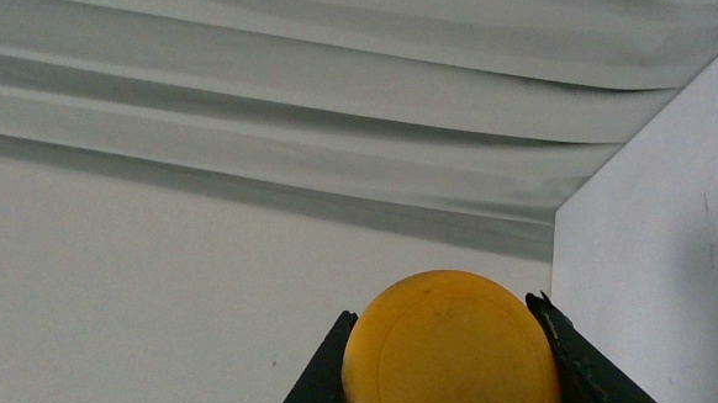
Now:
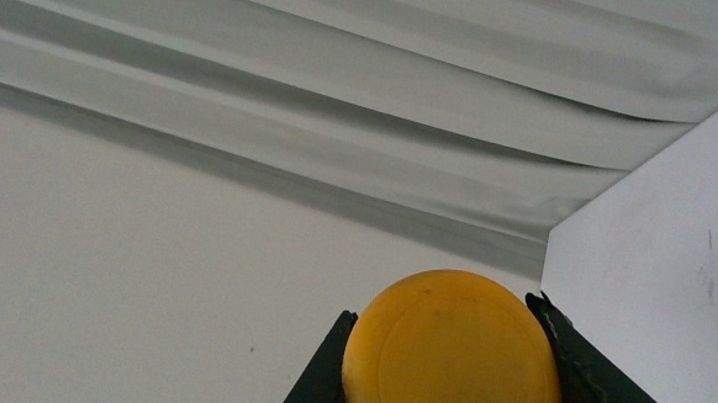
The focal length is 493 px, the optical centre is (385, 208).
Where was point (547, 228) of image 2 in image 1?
[552, 210]
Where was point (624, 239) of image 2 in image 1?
[626, 212]
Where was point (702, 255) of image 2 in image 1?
[701, 219]
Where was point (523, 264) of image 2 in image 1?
[532, 248]
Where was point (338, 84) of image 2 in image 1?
[326, 94]
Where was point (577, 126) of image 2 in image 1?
[565, 106]
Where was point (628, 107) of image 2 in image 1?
[612, 82]
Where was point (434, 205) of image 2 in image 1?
[438, 200]
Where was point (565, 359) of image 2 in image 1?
on the gripper
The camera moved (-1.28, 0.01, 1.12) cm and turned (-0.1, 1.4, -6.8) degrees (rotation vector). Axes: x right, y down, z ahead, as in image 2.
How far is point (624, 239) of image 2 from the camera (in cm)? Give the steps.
In image 1: (626, 212)
Lens distortion: small
Corrected for the turn = (626, 212) rotated by (0.1, -1.4, 6.8) degrees = (609, 239)
Parallax in x = 609 - 624 = -15 px
Pixels from centre = 609 - 385 = 224 px
Depth = (focal length * move right - pixels from centre * move ahead) / parallax = (493 * (-1.28) - 224 * 1.12) / (-15) = (-631.04 - 250.88) / (-15) = -881.92 / (-15) = 58.8 cm
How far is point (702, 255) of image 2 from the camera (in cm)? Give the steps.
In image 1: (701, 219)
Lens distortion: small
Corrected for the turn = (701, 219) rotated by (0.1, -1.4, 6.8) degrees = (681, 254)
Parallax in x = 681 - 702 = -21 px
Pixels from centre = 681 - 385 = 296 px
Depth = (focal length * move right - pixels from centre * move ahead) / parallax = (493 * (-1.28) - 296 * 1.12) / (-21) = (-631.04 - 331.52) / (-21) = -962.56 / (-21) = 45.8 cm
